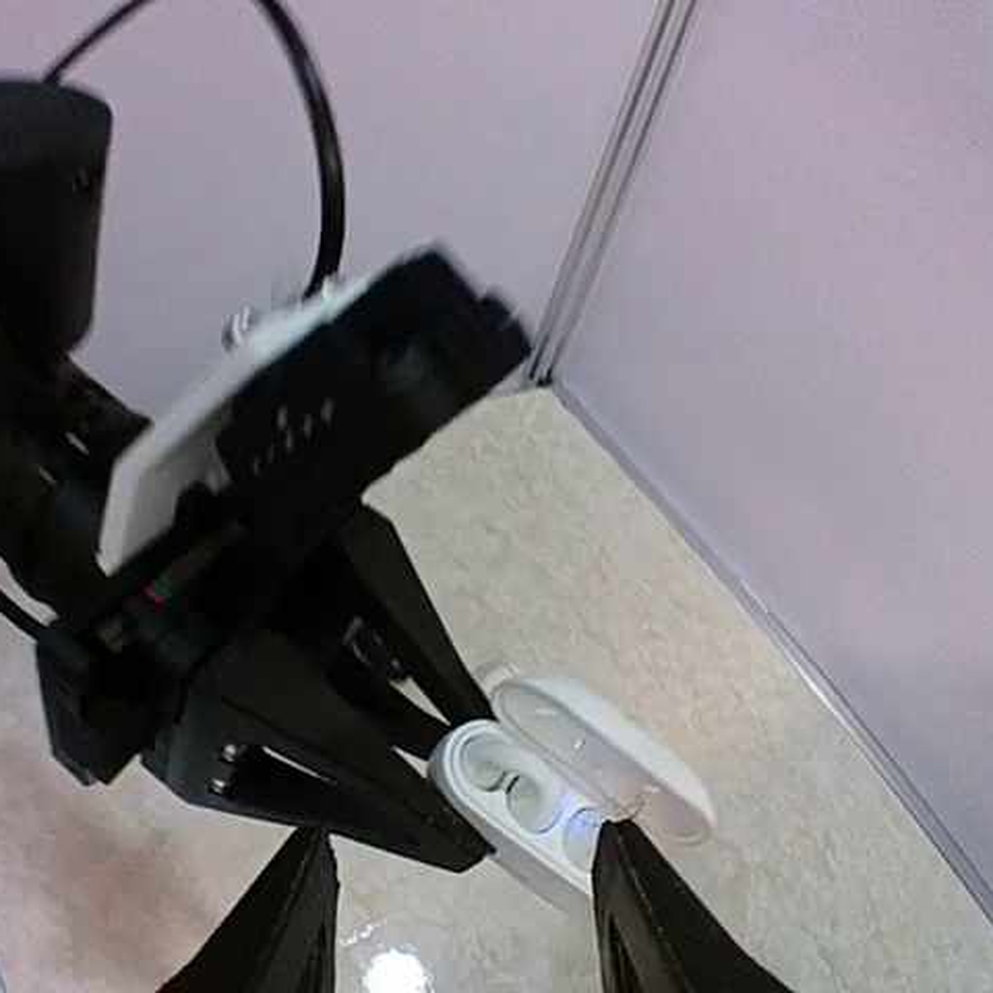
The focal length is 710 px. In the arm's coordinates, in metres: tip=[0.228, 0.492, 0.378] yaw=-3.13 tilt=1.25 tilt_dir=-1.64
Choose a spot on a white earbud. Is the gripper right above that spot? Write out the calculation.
White earbud: at (491, 764)
Where the gripper would land: below the picture
Error right in the picture ≈ 0.017 m
Error up in the picture ≈ 0.037 m
Picture right, in the arm's axes = (cos(yaw), sin(yaw)) = (cos(-3.13), sin(-3.13)) = (-1.000, -0.012)
Picture up, in the arm's axes = (-sin(yaw), cos(yaw)) = (0.012, -1.000)
Move = error right * picture right + error up * picture up = 0.017 * (-1.000, -0.012) + 0.037 * (0.012, -1.000) = (-0.017, -0.037) m
New position = tip + move = (0.228, 0.492) + (-0.017, -0.037) = (0.211, 0.455) m
Length of the move = sqrt((-0.017)^2 + (-0.037)^2) = 0.041 m
Lined up (within 0.02 m)? 0.041 >= 0.02, so no
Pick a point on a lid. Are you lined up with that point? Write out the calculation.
Lid: at (580, 733)
Where the gripper would land: below the picture
Error right in the picture ≈ 0.036 m
Error up in the picture ≈ 0.042 m
Picture right, in the arm's axes = (cos(yaw), sin(yaw)) = (cos(-3.13), sin(-3.13)) = (-1.000, -0.012)
Picture up, in the arm's axes = (-sin(yaw), cos(yaw)) = (0.012, -1.000)
Move = error right * picture right + error up * picture up = 0.036 * (-1.000, -0.012) + 0.042 * (0.012, -1.000) = (-0.035, -0.042) m
New position = tip + move = (0.228, 0.492) + (-0.035, -0.042) = (0.193, 0.450) m
Length of the move = sqrt((-0.035)^2 + (-0.042)^2) = 0.055 m
Lined up (within 0.02 m)? 0.055 >= 0.02, so no
